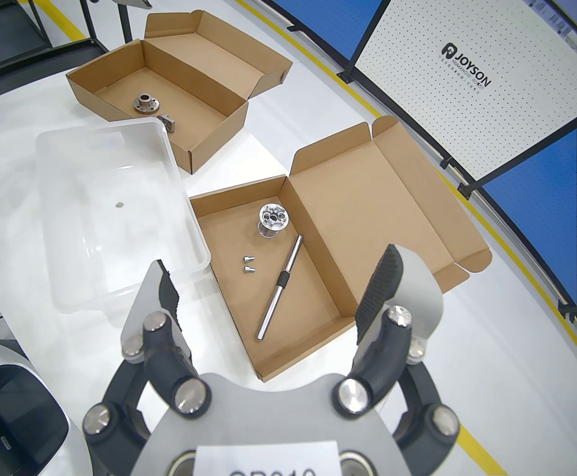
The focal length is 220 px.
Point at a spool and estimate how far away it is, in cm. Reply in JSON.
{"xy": [269, 221], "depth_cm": 41.2}
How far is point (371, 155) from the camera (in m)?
0.459
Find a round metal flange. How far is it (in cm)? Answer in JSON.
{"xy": [144, 103], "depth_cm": 48.1}
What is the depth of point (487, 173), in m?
1.512
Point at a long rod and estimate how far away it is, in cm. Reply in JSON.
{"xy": [278, 289], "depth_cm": 40.6}
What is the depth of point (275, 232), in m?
0.436
